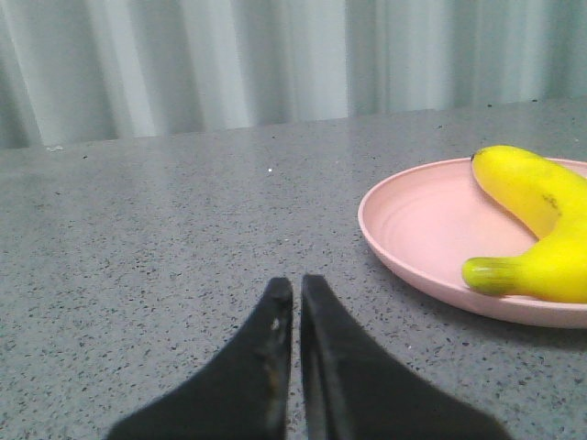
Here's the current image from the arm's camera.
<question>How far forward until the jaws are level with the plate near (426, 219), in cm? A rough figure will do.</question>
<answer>About 21 cm</answer>
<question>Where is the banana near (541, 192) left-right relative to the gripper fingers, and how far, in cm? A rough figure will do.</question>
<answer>Right: 15 cm</answer>
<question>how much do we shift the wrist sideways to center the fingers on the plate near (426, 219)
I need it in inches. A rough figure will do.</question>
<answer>Right: 4 in</answer>
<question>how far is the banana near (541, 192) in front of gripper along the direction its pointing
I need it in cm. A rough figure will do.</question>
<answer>About 16 cm</answer>
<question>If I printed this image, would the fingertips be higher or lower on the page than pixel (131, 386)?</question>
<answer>Higher</answer>
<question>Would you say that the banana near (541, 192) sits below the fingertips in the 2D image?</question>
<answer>No</answer>
